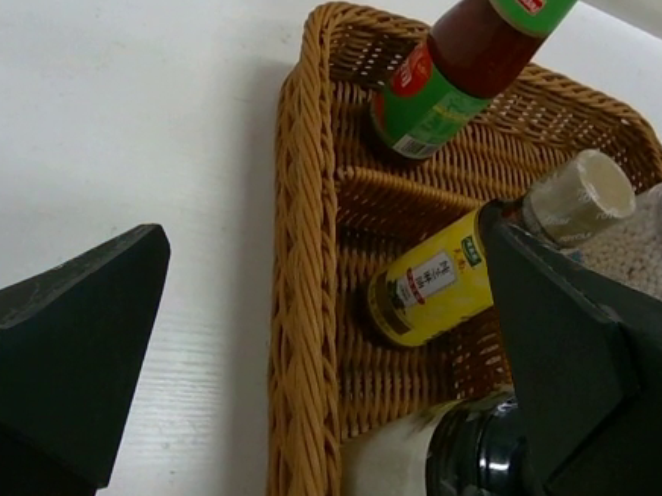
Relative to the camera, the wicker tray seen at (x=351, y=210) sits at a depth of 32cm.
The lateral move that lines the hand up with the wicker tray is 1cm right.
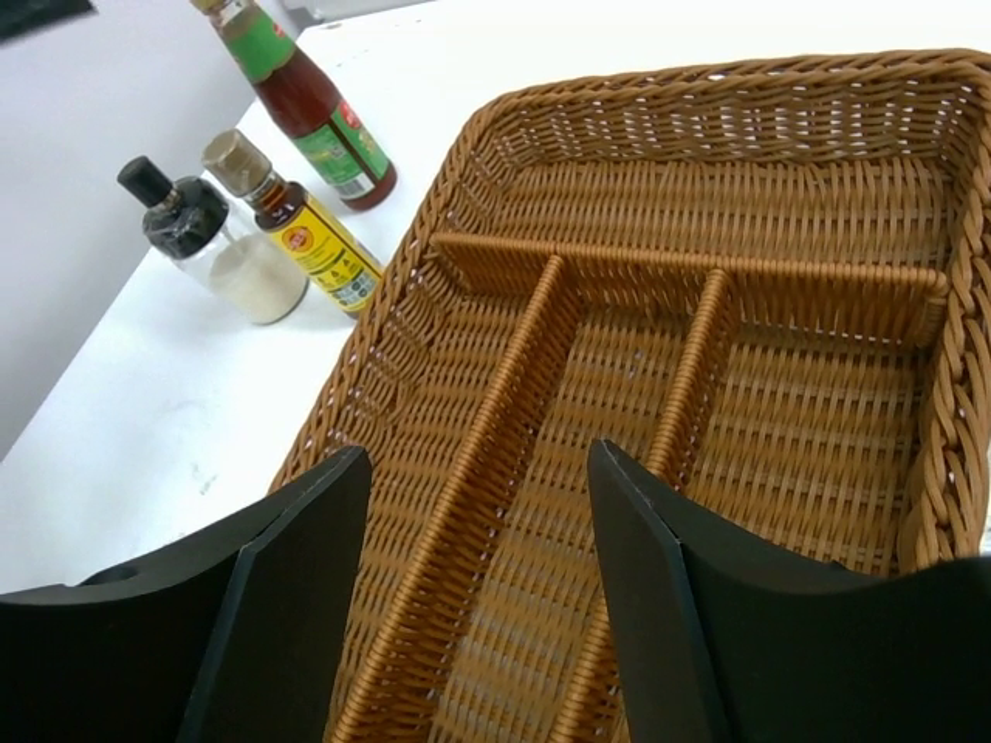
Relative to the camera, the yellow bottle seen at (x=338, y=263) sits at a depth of 40cm.
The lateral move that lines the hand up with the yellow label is 11cm left.
